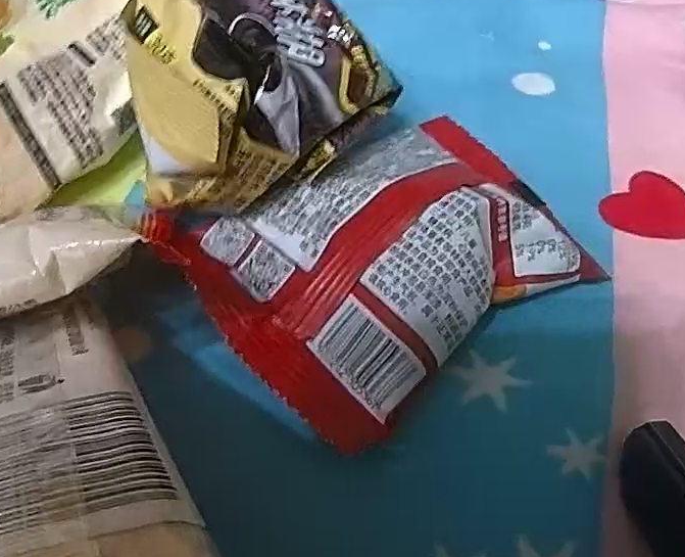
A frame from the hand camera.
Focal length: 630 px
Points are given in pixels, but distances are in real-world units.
* **Euclidean point column 375, row 425–point column 617, row 525:** 4.7 cm
* **camera range to the black-and-gold bag at pixel column 243, row 78:** 11.1 cm
* **lens-to-red packet at pixel column 386, row 262 distance:** 11.4 cm
* **point column 489, row 549 camera distance:** 9.6 cm
* **point column 22, row 289 z-depth:** 8.2 cm
* **depth of point column 560, row 177:** 15.0 cm
* **point column 633, row 113 depth value:** 16.7 cm
* **depth of point column 52, row 278:** 8.3 cm
